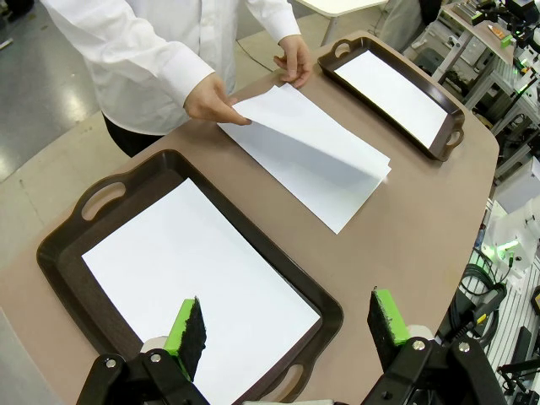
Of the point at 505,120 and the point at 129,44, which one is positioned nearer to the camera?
the point at 129,44

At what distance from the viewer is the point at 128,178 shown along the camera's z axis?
0.44 meters

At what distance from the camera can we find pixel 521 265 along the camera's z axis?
70.3 centimetres

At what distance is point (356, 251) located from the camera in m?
0.49

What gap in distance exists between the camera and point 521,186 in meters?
1.68

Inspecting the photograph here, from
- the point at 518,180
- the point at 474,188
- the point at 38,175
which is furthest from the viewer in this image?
the point at 518,180

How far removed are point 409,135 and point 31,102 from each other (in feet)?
6.87

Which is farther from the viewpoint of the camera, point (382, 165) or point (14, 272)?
point (382, 165)

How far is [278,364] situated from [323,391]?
0.08 m

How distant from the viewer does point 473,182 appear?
65.4 centimetres

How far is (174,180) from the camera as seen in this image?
1.565ft

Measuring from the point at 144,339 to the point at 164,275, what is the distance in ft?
0.31

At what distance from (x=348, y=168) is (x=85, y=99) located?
1.70 metres

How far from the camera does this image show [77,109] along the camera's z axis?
1507 millimetres

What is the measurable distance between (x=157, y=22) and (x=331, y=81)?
1.385 ft

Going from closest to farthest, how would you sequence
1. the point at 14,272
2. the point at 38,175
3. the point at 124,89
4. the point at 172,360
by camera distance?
1. the point at 172,360
2. the point at 14,272
3. the point at 124,89
4. the point at 38,175

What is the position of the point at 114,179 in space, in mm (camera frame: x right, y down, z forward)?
(-238, -40, 429)

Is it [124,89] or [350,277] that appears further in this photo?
[124,89]

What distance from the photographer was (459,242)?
1.824ft

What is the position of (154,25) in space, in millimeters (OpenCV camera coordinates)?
(-204, -322, 456)

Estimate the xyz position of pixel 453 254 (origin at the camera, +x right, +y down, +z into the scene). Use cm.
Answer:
(37.8, 10.1, 53.9)

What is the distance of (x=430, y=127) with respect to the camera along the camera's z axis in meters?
0.69

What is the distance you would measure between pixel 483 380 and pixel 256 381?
36.3 cm
